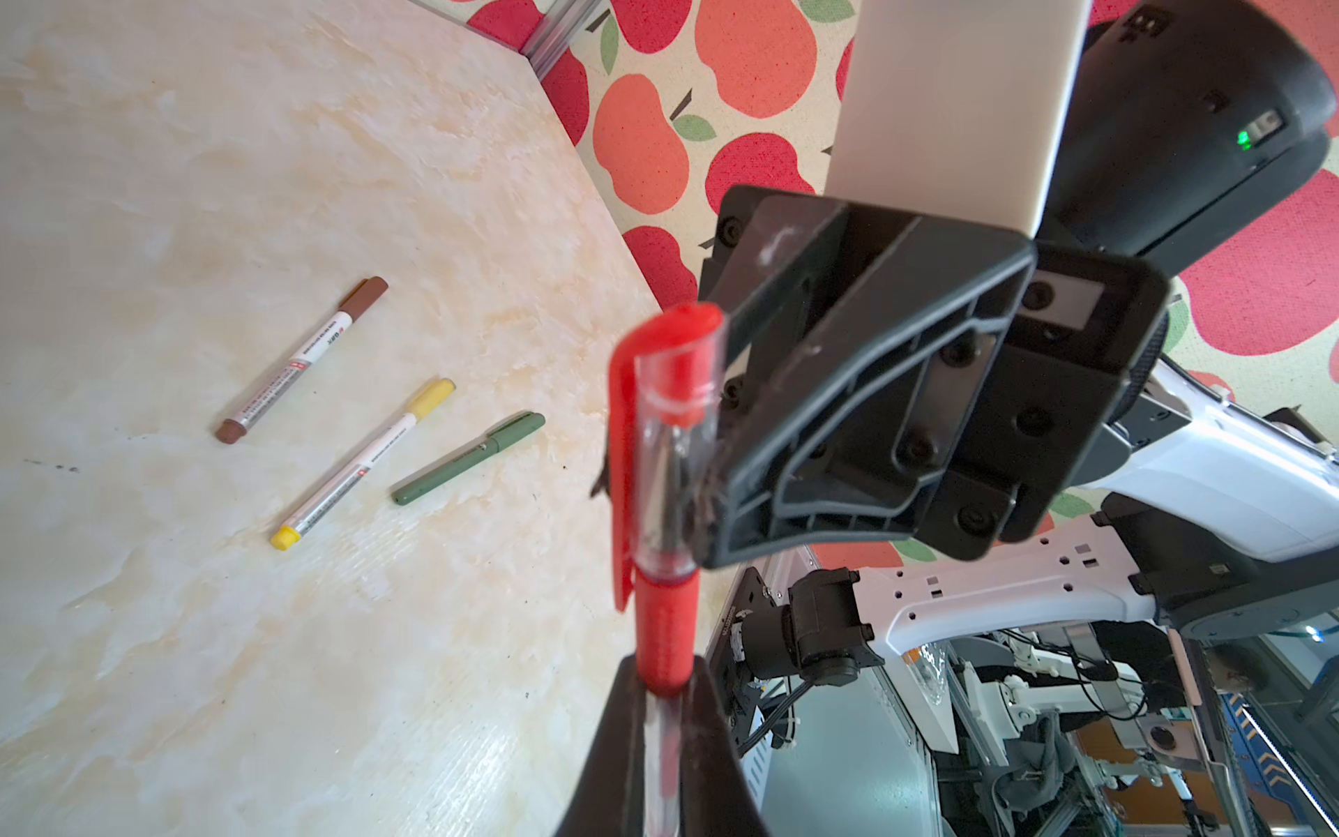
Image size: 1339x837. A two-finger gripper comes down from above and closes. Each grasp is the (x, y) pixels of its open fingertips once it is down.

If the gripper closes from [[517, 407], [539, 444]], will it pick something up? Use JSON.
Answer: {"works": false, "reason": "off_balance"}

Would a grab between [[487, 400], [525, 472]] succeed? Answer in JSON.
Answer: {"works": true}

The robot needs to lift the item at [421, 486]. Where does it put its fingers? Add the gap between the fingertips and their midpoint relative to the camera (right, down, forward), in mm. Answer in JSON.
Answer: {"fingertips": [[467, 433], [491, 474]], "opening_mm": 34, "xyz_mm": [-135, 32, 349]}

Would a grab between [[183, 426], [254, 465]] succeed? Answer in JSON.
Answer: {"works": false, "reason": "slips"}

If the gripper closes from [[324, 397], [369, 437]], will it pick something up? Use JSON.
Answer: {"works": false, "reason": "misses"}

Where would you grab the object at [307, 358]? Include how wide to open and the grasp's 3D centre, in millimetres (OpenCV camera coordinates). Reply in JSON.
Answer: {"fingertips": [[287, 330], [340, 367]], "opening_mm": 32, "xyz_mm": [-211, -34, 286]}

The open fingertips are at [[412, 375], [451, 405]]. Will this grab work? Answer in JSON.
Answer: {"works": false, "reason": "off_balance"}

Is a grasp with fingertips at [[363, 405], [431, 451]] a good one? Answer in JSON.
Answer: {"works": true}

